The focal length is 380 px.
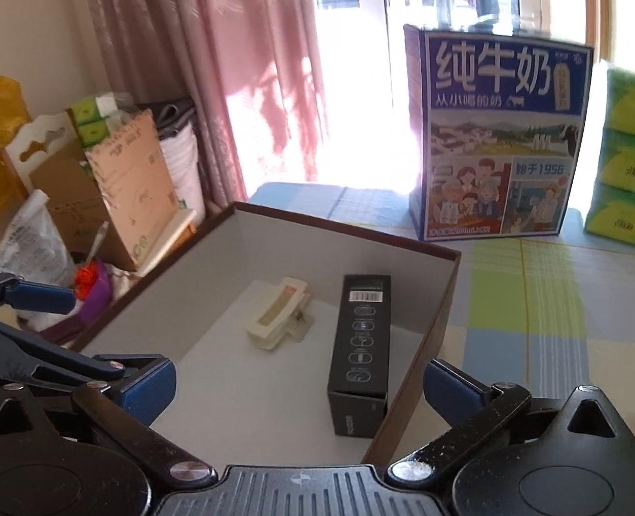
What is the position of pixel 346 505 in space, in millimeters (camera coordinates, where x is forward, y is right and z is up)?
(48, 5, -37)

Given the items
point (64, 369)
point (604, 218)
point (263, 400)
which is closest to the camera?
point (64, 369)

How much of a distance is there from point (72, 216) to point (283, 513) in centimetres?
114.8

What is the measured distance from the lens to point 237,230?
1.279 ft

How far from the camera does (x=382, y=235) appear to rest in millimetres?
335

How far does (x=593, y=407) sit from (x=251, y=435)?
29.8 cm

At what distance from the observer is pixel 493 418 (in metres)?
0.070

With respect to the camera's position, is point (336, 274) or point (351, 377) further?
point (336, 274)

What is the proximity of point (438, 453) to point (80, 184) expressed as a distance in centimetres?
107.7

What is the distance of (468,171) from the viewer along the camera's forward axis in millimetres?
410

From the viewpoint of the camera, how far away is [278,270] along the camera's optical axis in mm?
420

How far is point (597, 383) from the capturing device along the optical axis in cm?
29.3

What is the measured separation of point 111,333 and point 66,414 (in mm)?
257

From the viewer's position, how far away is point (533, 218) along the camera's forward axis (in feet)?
1.444

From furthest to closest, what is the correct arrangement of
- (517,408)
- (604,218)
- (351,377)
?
(604,218) > (351,377) > (517,408)

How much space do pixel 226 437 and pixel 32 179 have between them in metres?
1.045

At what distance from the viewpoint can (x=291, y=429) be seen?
0.311 meters

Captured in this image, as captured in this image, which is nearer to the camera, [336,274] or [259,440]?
[259,440]

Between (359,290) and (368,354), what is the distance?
73mm

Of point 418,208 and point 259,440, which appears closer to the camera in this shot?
point 259,440

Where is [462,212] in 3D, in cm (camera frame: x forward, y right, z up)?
(44.7, 18.2, 5.8)

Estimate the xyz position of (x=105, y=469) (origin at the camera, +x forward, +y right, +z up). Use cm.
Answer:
(4.9, -3.6, -3.6)

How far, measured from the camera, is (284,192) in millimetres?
646
